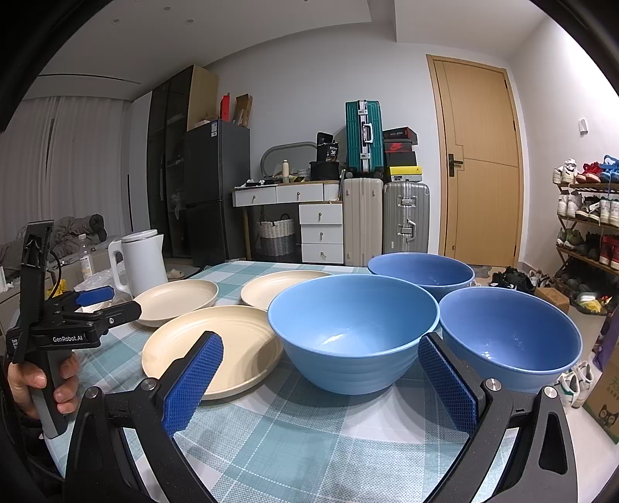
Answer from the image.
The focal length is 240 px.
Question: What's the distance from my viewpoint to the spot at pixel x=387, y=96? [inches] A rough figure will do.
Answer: ~78in

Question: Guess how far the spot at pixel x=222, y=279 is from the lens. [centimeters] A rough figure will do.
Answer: ~60cm

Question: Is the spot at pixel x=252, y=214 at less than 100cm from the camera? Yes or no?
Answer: No

